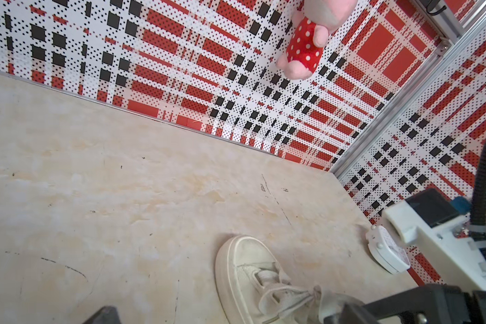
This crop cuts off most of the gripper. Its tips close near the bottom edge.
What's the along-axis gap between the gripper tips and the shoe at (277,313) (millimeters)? 98 millimeters
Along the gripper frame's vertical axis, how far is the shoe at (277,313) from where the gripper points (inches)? Down by 5.2 inches
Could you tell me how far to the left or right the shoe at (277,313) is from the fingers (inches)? Right by 2.0 inches
